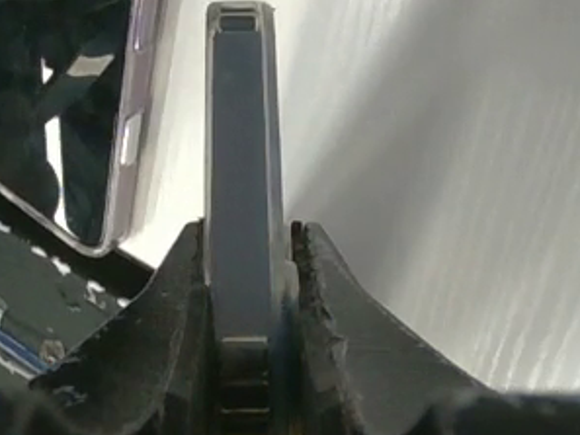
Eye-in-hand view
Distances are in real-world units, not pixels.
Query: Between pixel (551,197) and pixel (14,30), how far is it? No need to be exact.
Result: around 165 millimeters
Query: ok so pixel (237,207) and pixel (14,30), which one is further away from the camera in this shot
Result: pixel (14,30)
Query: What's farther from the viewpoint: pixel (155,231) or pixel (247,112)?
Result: pixel (155,231)
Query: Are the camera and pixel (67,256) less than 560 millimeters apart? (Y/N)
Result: Y
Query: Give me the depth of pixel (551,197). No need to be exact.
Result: around 188 millimeters
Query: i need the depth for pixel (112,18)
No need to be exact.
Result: around 228 millimeters
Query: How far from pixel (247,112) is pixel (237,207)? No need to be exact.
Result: around 16 millimeters
